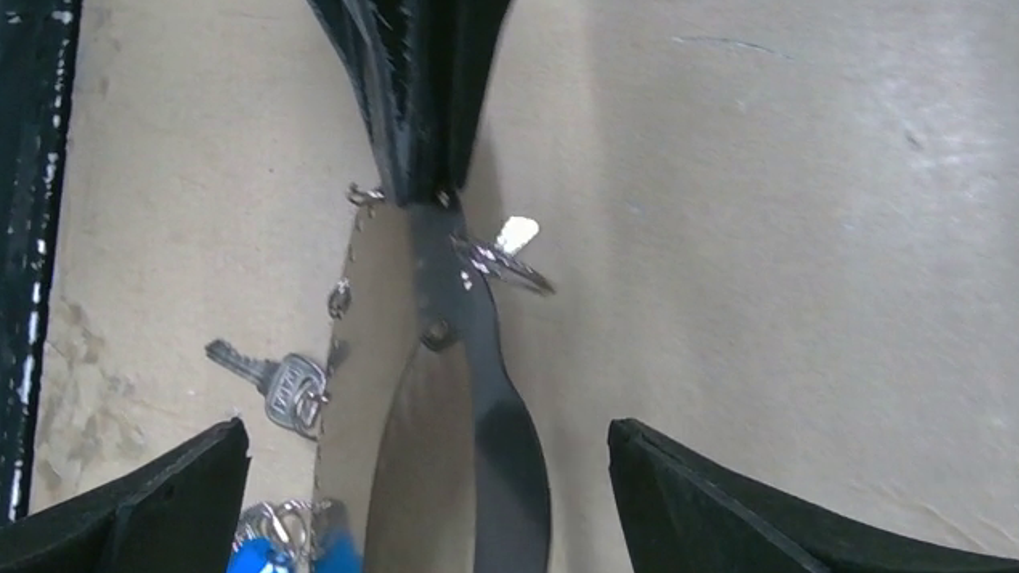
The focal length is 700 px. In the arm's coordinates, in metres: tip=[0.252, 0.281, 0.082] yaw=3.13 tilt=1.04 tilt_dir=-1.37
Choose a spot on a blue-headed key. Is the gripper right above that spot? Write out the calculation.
Blue-headed key: pixel (260, 572)
Going straight down, the gripper lands at: (507, 418)
Offset right in the picture ≈ -0.085 m
Offset up in the picture ≈ -0.051 m
Picture right, in the arm's axes = (cos(yaw), sin(yaw)) = (cos(3.13), sin(3.13)) = (-1.000, 0.012)
Picture up, in the arm's axes = (-sin(yaw), cos(yaw)) = (-0.012, -1.000)
Move = offset right × picture right + offset up × picture up = -0.085 × (-1.000, 0.012) + (-0.051) × (-0.012, -1.000) = (0.086, 0.050) m
Goal = tip + move = (0.252, 0.281) + (0.086, 0.050) = (0.338, 0.331) m
Length of the move = √(0.086² + 0.050²) = 0.099 m
Lined up (within 0.02 m)? 0.099 ≥ 0.02, so no
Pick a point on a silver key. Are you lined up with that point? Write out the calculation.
Silver key: pixel (289, 379)
Going straight down, the gripper lands at: (507, 418)
Offset right in the picture ≈ -0.078 m
Offset up in the picture ≈ 0.013 m
Picture right, in the arm's axes = (cos(yaw), sin(yaw)) = (cos(3.13), sin(3.13)) = (-1.000, 0.012)
Picture up, in the arm's axes = (-sin(yaw), cos(yaw)) = (-0.012, -1.000)
Move = offset right × picture right + offset up × picture up = -0.078 × (-1.000, 0.012) + 0.013 × (-0.012, -1.000) = (0.078, -0.014) m
Goal = tip + move = (0.252, 0.281) + (0.078, -0.014) = (0.330, 0.267) m
Length of the move = √(0.078² + (-0.014)²) = 0.079 m
Lined up (within 0.02 m)? 0.079 ≥ 0.02, so no
